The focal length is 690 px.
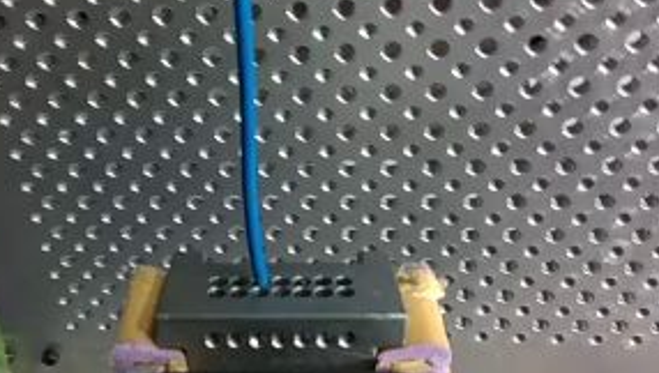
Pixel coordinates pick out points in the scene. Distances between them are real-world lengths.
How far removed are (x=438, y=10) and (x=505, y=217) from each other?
11.2 centimetres

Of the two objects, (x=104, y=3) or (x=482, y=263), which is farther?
(x=482, y=263)

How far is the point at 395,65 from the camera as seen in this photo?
31.2 cm

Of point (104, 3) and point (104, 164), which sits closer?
point (104, 3)

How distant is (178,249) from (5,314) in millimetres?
126

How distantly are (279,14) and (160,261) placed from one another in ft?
0.515

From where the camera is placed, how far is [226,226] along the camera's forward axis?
36.3 centimetres

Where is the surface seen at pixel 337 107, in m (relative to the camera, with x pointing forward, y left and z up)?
(0.325, -0.004, 0.037)

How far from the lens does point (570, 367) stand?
405mm

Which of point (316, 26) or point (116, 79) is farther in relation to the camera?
point (116, 79)

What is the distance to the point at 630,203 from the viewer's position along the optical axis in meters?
0.343

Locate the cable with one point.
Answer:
(247,104)

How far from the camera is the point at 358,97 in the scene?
32.1cm

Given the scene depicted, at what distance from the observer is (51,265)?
0.386 meters

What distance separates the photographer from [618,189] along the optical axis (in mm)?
339

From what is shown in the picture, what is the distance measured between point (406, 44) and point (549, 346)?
19.7 cm

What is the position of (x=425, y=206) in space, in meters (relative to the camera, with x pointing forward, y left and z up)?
(0.353, -0.048, -0.010)

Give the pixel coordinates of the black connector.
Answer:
[279, 311]

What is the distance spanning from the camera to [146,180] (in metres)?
0.351
